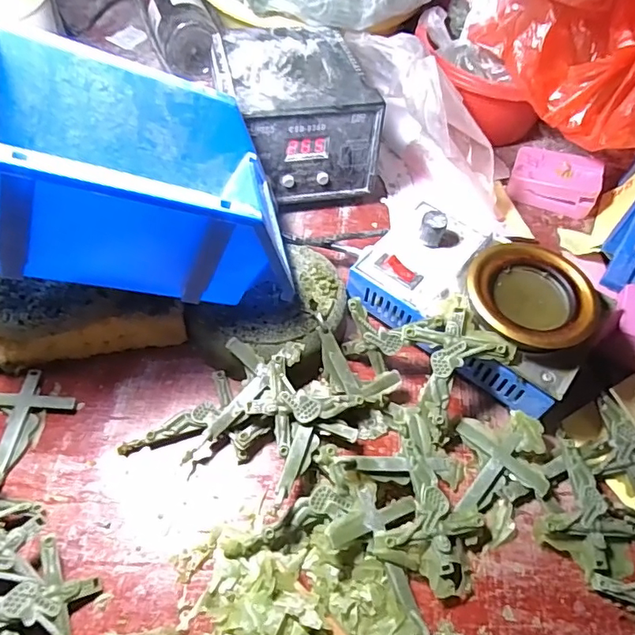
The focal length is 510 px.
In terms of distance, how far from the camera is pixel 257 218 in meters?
0.254

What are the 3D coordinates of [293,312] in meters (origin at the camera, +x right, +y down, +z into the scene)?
(-0.015, -0.003, 0.325)

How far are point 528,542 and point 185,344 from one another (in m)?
0.244

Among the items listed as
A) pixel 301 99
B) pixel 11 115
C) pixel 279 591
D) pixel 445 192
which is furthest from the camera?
pixel 445 192

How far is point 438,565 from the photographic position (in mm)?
268

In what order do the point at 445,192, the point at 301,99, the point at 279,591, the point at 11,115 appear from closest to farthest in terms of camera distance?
the point at 279,591
the point at 11,115
the point at 301,99
the point at 445,192

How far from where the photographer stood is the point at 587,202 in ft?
1.421

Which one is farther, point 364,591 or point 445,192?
point 445,192

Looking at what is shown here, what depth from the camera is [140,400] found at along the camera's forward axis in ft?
1.059

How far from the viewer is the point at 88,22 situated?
56.2cm

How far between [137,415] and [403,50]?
1.136 ft

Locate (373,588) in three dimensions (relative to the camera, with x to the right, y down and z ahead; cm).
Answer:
(2.9, 13.9, 26.3)

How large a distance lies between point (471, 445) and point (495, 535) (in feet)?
0.167

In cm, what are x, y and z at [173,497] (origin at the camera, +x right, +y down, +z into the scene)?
(-8.1, 10.1, 28.8)

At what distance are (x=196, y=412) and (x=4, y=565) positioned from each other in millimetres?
117

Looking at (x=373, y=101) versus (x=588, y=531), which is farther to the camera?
(x=373, y=101)

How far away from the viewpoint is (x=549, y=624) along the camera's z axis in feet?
0.872

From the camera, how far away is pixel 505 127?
0.467 meters

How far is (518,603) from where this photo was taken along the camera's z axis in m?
0.270

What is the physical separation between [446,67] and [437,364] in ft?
0.902

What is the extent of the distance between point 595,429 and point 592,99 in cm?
25.2

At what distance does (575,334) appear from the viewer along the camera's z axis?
0.296 meters

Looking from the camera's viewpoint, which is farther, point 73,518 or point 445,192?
point 445,192
